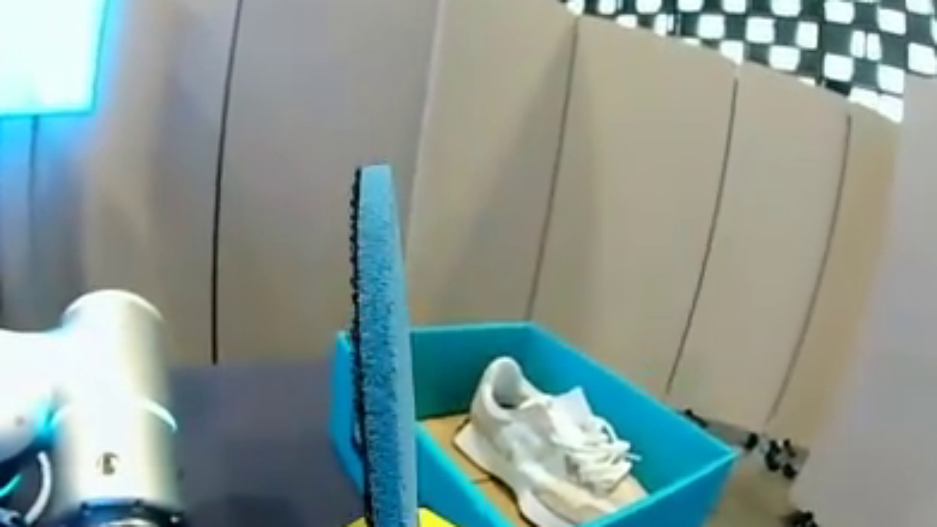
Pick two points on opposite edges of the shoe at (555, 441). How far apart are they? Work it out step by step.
Actual size ≈ 12.4 cm
Endpoints: (508, 487), (588, 410)
Apparent size = √((588 - 508)² + (487 - 410)²) = 111 px
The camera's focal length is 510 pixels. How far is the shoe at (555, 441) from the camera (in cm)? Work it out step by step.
Distance = focal length × actual size / apparent size = 510 × 12.4 / 111 = 57.0 cm
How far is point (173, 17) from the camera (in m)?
1.362
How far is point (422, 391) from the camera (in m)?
0.681
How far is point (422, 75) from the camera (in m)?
1.580
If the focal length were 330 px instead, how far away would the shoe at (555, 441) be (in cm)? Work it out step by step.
Distance = focal length × actual size / apparent size = 330 × 12.4 / 111 = 36.9 cm
